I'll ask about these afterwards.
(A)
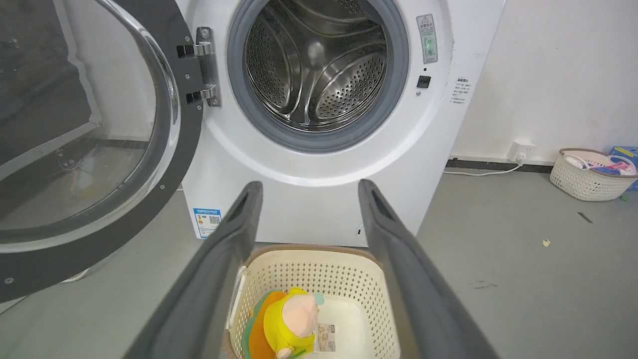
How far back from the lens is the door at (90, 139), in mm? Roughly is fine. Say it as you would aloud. Three hundred thirty-one millimetres
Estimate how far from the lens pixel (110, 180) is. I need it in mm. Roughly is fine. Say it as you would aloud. Three hundred fifty-one millimetres
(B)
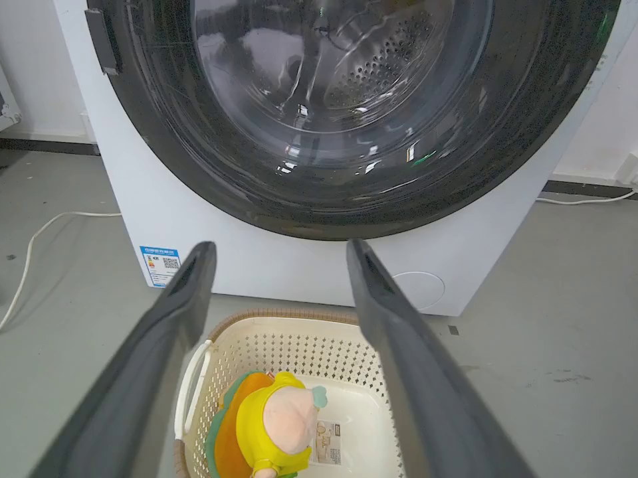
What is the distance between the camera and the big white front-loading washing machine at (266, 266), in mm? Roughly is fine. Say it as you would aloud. Five hundred fifty-five millimetres
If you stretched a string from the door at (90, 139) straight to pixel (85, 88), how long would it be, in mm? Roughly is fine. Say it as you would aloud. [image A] Seventy-one millimetres
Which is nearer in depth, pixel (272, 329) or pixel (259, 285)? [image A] Pixel (272, 329)
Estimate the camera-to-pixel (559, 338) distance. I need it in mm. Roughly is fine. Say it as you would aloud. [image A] Five hundred fifteen millimetres
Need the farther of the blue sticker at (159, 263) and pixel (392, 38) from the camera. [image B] The blue sticker at (159, 263)
